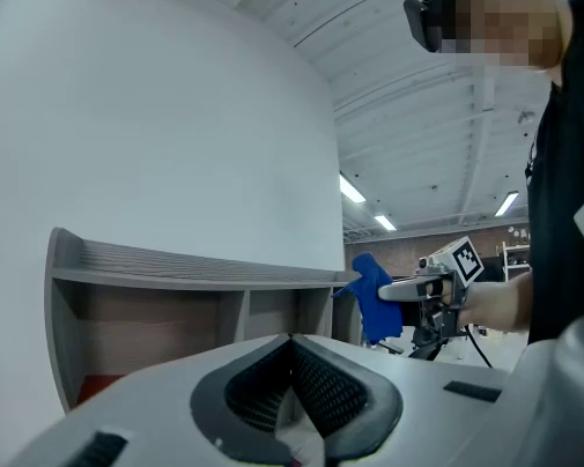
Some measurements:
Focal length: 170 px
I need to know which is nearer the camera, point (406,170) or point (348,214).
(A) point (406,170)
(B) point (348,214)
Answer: (A) point (406,170)
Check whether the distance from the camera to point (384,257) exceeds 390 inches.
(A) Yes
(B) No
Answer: (B) No
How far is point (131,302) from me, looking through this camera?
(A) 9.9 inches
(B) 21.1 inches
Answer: (A) 9.9 inches
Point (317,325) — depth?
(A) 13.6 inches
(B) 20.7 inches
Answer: (B) 20.7 inches
